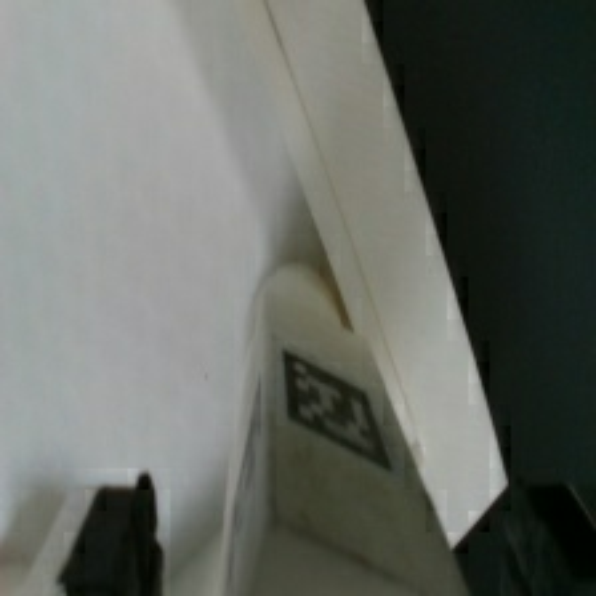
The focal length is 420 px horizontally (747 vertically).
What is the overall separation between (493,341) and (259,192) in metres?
0.088

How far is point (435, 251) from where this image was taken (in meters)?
0.115

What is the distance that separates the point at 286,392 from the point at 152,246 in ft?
0.222

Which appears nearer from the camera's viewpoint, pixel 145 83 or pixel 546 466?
pixel 145 83

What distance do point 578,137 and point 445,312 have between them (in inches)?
2.67

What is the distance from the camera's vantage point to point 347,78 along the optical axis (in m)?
0.106

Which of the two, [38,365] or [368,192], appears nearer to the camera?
[368,192]

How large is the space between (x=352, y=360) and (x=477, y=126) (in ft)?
0.223

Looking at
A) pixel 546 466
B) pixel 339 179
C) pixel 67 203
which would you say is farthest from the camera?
pixel 546 466

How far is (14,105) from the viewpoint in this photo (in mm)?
125

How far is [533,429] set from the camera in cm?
15.8

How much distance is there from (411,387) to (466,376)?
0.054 ft

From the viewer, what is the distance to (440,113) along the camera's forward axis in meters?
0.138

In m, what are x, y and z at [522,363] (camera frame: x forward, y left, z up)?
(0.153, -0.080, -0.014)

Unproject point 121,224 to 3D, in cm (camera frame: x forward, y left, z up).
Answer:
(13.3, 5.7, 1.2)

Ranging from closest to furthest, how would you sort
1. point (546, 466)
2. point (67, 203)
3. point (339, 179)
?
1. point (339, 179)
2. point (67, 203)
3. point (546, 466)

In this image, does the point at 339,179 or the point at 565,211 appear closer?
the point at 339,179

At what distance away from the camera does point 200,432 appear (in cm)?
14.5

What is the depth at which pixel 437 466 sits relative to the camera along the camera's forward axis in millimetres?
125

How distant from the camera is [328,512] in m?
0.067

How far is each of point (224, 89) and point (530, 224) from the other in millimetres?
106

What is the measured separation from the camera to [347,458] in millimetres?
78

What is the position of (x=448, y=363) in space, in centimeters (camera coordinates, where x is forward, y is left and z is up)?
(12.0, -4.2, -1.1)
